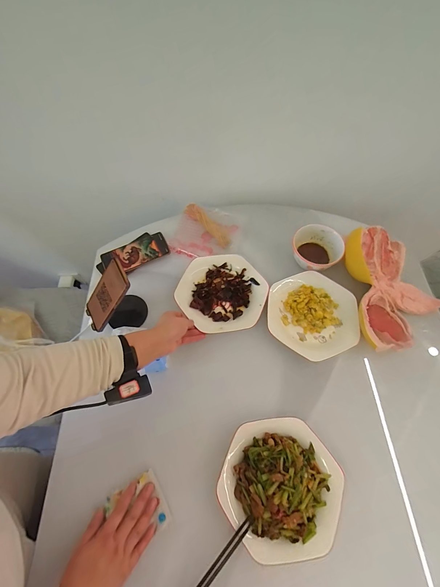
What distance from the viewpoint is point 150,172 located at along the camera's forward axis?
2.116ft

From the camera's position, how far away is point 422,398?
59.3 cm

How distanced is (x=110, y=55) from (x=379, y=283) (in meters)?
0.619

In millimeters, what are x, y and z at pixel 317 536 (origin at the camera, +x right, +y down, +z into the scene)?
(156, 388, 438)

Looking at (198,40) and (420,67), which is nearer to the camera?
(198,40)

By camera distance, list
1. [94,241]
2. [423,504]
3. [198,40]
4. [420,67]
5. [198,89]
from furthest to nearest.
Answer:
[94,241] → [420,67] → [423,504] → [198,89] → [198,40]

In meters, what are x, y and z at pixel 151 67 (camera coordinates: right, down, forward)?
(-0.083, -0.275, 0.333)

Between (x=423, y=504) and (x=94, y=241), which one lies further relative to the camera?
(x=94, y=241)

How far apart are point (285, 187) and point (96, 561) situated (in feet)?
3.057

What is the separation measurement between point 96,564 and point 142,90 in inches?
26.73

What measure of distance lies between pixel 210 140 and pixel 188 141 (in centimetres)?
5.2

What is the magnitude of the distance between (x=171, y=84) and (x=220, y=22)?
0.319 feet

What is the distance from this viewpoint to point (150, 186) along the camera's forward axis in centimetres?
70.4

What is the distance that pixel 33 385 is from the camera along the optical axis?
0.353m

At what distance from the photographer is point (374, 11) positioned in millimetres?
477

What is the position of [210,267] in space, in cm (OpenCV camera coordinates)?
(-2.2, -6.2, 66.6)

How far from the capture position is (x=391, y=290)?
61.8cm

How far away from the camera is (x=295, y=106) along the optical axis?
0.599m

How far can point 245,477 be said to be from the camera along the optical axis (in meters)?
0.463

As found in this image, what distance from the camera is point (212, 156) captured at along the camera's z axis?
2.155 ft

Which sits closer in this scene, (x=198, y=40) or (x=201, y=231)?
(x=198, y=40)

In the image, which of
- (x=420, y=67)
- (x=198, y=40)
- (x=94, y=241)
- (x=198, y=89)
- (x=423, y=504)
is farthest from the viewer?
(x=94, y=241)

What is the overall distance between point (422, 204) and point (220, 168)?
0.693 metres
